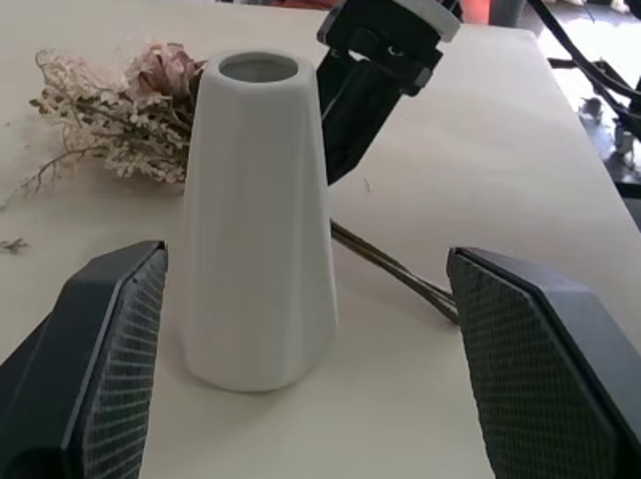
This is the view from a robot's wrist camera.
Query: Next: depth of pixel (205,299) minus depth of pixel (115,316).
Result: Approximately 17.8 centimetres
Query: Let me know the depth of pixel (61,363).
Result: Approximately 6.5 centimetres
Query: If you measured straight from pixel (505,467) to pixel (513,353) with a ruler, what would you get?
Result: Approximately 1.6 centimetres
